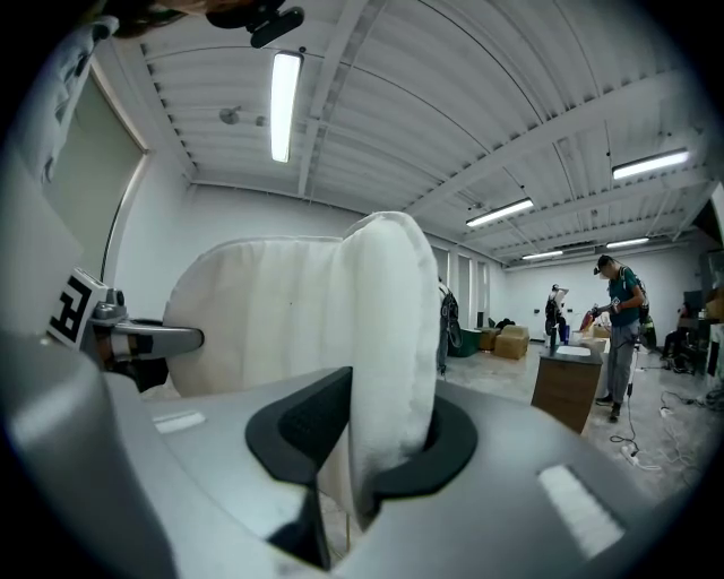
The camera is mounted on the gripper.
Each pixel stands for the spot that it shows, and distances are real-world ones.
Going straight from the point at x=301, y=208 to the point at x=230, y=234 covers 1.20 metres.
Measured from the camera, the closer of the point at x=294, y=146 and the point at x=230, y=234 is the point at x=294, y=146.
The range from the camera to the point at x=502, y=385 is 1.87 metres.
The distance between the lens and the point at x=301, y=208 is 2.59 metres.
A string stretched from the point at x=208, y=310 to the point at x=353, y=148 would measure 2.30 metres.
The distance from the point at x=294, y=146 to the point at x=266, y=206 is 1.09 metres.
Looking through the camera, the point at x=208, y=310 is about 0.18 metres away.
